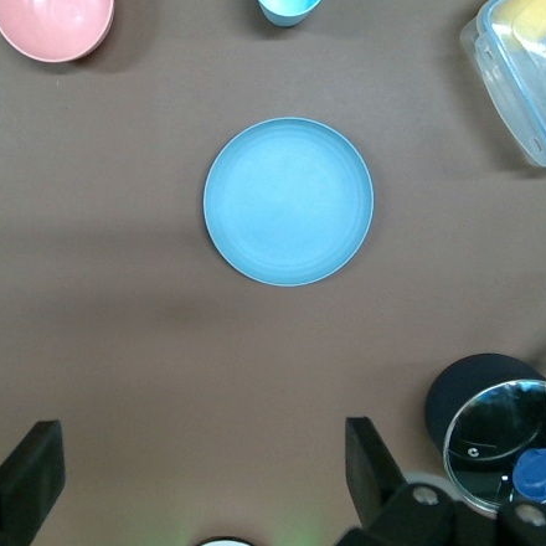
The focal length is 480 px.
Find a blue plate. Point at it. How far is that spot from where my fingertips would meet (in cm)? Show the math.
Where the fingertips would meet: at (206, 424), depth ≈ 16.4 cm
Blue plate: at (288, 200), depth ≈ 58.7 cm
Forward = object depth - fingertip depth = 58.7 - 16.4 = 42.3 cm
Right of the fingertips ≈ 7.3 cm
Down from the fingertips ≈ -12.0 cm
Straight-line distance = √(forward² + right² + down²) = √(42.3² + 7.3² + (-12.0)²) = 44.6 cm
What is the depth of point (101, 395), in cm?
64.8
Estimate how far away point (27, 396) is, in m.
0.65
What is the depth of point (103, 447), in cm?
66.2
